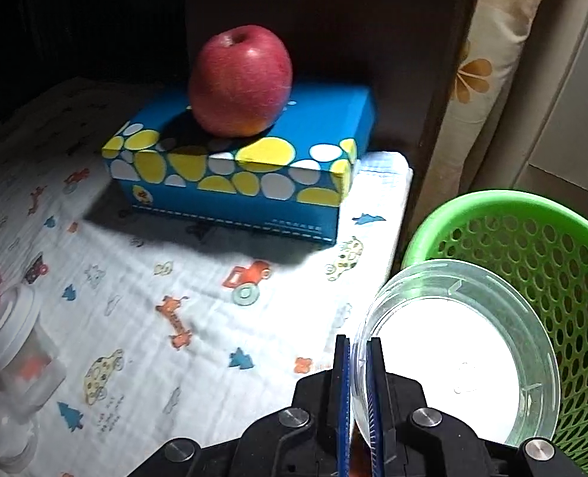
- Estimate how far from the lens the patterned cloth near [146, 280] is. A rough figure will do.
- 301 millimeters, roughly.
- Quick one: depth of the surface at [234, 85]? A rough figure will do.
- Its depth is about 239 millimeters.
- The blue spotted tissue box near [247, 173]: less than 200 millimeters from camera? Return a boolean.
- false
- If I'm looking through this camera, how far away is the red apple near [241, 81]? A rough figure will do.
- Somewhere near 238 millimeters.
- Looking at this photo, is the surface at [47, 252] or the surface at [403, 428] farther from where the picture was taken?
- The surface at [47, 252] lies farther out.
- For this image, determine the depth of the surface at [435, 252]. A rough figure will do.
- It's about 268 millimeters away.
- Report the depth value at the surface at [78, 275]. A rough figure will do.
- I'd estimate 306 millimeters.
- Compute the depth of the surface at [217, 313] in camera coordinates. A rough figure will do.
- Its depth is about 275 millimeters.
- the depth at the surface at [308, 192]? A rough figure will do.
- Approximately 265 millimeters.
